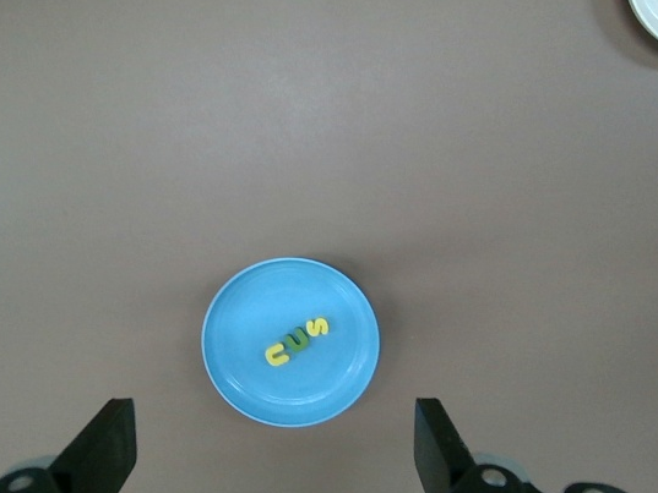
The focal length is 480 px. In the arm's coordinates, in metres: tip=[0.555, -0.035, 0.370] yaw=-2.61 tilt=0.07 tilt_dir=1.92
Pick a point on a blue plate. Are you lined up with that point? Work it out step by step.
Blue plate: pixel (273, 300)
Going straight down, the gripper lands at: (301, 232)
Error right in the picture ~ -0.033 m
Error up in the picture ~ -0.077 m
Picture right, in the arm's axes = (cos(yaw), sin(yaw)) = (cos(-2.61), sin(-2.61)) = (-0.862, -0.507)
Picture up, in the arm's axes = (-sin(yaw), cos(yaw)) = (0.507, -0.862)
Move = error right * picture right + error up * picture up = -0.033 * (-0.862, -0.507) + (-0.077) * (0.507, -0.862) = (-0.011, 0.083) m
Target = tip + move = (0.555, -0.035) + (-0.011, 0.083) = (0.544, 0.048) m
Distance to move = sqrt((-0.011)**2 + 0.083**2) = 0.084 m
Lined up (within 0.02 m)? 0.084 >= 0.02, so no
